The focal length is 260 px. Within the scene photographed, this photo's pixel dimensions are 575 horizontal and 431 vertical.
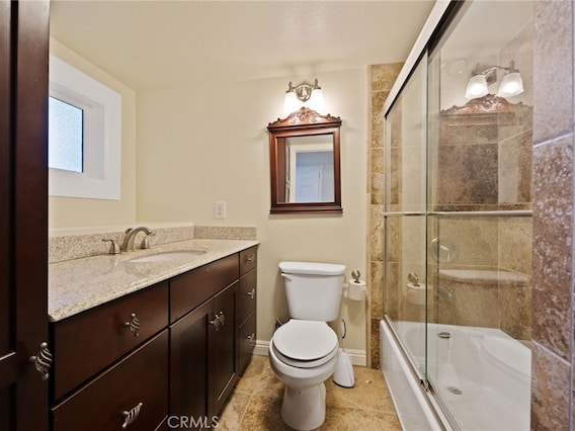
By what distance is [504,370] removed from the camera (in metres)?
1.29

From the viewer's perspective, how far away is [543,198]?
1.37 ft

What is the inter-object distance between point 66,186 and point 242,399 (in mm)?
1626

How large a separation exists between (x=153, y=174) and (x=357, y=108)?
5.47ft

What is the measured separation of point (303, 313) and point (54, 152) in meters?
1.80

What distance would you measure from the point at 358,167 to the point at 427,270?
2.61 feet

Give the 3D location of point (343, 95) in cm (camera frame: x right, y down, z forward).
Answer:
(40, -86, 184)

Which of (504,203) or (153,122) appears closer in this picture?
(504,203)

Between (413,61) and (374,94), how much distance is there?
47 cm

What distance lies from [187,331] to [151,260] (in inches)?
22.2

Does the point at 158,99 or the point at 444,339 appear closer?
the point at 444,339

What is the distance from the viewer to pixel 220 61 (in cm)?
169

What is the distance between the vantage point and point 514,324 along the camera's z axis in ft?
4.45

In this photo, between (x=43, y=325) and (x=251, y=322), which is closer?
(x=43, y=325)

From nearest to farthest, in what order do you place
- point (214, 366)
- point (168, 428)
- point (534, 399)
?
point (534, 399) → point (168, 428) → point (214, 366)

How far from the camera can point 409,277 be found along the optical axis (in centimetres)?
161

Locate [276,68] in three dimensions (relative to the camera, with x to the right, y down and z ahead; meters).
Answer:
(-0.08, -1.03, 1.78)

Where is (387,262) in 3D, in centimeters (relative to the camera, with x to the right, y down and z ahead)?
(68, 33, 180)

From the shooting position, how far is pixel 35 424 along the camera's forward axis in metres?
0.46

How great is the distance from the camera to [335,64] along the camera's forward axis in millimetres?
1762

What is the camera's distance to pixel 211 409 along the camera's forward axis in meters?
1.15

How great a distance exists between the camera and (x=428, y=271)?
144 centimetres

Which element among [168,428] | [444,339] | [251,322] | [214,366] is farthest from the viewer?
[251,322]
